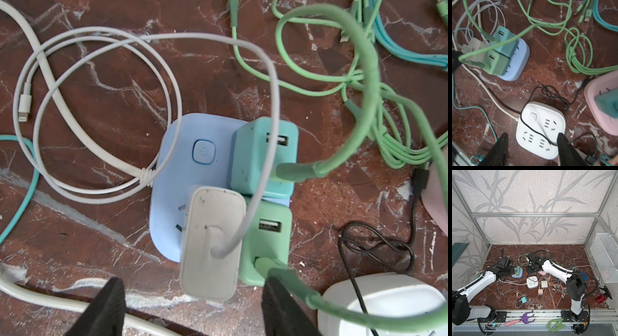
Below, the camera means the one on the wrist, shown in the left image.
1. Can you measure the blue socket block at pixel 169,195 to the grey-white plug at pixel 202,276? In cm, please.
Estimated: 6.7 centimeters.
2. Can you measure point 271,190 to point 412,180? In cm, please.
Estimated: 19.1 centimeters.
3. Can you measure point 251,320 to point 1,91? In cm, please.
Estimated: 25.3 centimeters.
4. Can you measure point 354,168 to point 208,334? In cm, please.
Estimated: 18.0 centimeters.
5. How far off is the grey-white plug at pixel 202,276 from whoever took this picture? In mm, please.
The grey-white plug at pixel 202,276 sits about 119 millimeters away.
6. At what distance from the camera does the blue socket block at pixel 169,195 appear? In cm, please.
Estimated at 17.4 centimeters.
